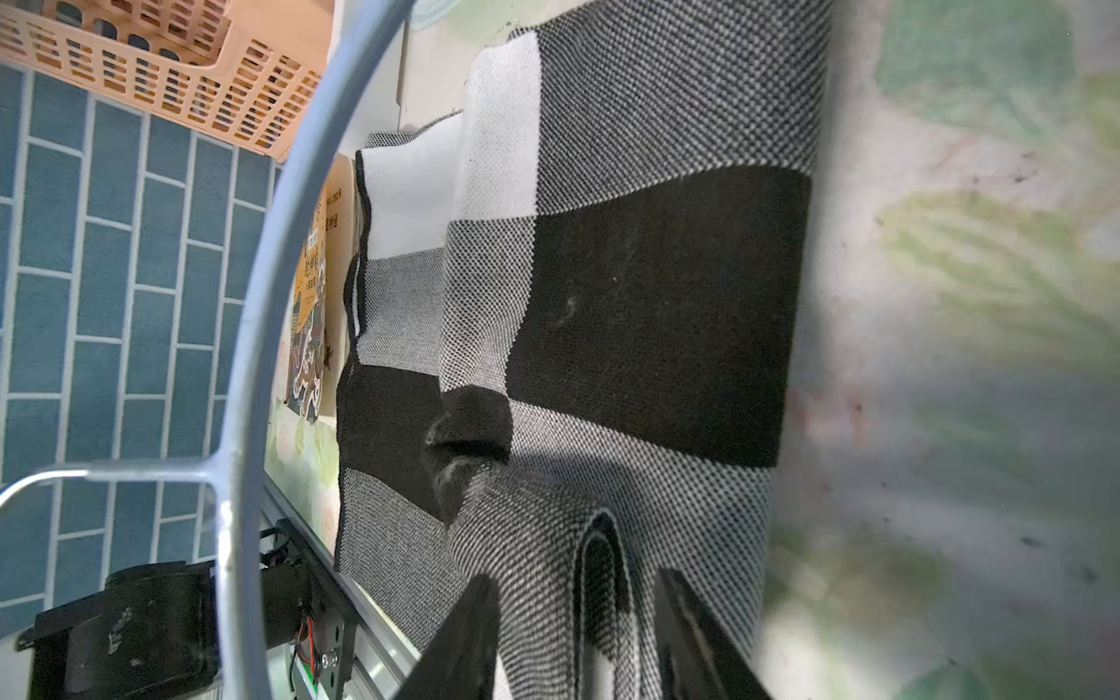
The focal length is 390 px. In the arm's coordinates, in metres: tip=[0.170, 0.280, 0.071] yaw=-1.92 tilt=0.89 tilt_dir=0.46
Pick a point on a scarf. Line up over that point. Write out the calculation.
Scarf: at (654, 290)
Where the gripper would land: (644, 549)
Error right in the image ≈ 0.005 m
Error up in the image ≈ 0.075 m
Image right, in the arm's axes = (cos(yaw), sin(yaw)) = (cos(-1.92), sin(-1.92)) = (-0.342, -0.940)
Image up, in the arm's axes = (-sin(yaw), cos(yaw)) = (0.940, -0.342)
Move = error right · image right + error up · image up = 0.005 · (-0.342, -0.940) + 0.075 · (0.940, -0.342) = (0.069, -0.030) m
Goal = tip + move = (0.170, 0.280) + (0.069, -0.030) = (0.239, 0.250) m
Length of the move = √(0.069² + (-0.030)²) = 0.075 m
Lined up to begin with (within 0.02 m)? 0.075 ≥ 0.02, so no
